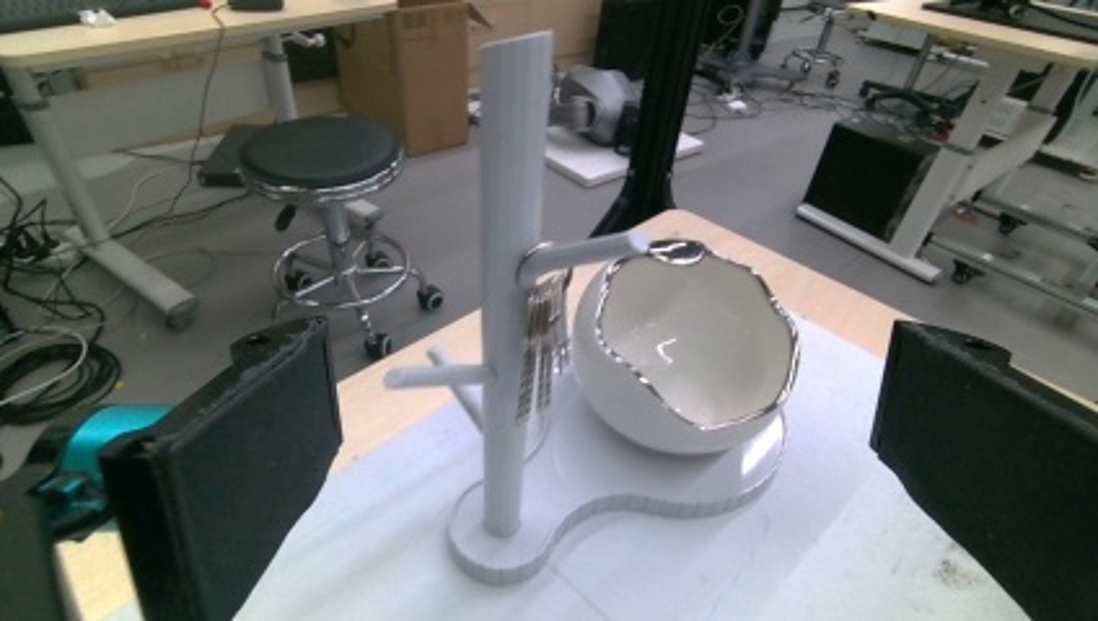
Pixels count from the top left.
Looking at the eggshell-shaped bowl and the white stand, the camera sits closer to the white stand.
The eggshell-shaped bowl has a width of 5.1 inches.
